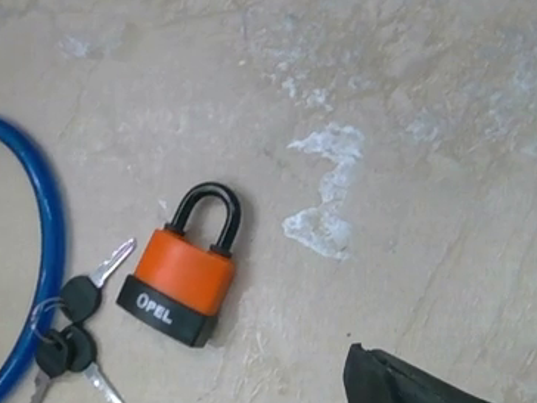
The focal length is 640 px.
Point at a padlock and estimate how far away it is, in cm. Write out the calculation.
Location: (173, 291)
Edge pixels: (151, 238), (233, 278)
Size in the image = √((233 − 151)² + (278 − 238)²) = 91 px
Physical size ≈ 4.2 cm
Depth = focal length × physical size / size in the image = 640 × 4.2 / 91 = 29.5 cm
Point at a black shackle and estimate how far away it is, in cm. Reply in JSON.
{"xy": [216, 191], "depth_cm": 29.7}
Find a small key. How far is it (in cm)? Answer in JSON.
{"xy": [77, 335], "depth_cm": 33.0}
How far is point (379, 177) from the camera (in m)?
0.27
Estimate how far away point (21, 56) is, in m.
0.37
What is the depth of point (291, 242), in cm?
28.9
